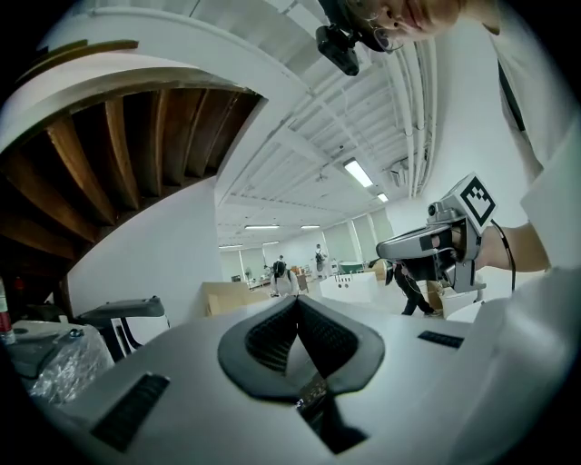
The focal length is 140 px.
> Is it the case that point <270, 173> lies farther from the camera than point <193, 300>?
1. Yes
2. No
1.
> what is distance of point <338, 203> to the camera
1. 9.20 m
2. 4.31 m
2.
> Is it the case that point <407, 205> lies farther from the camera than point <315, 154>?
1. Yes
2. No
1.
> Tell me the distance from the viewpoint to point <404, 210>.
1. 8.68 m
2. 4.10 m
2.
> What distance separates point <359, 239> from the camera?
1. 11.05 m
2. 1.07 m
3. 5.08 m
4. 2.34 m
3.
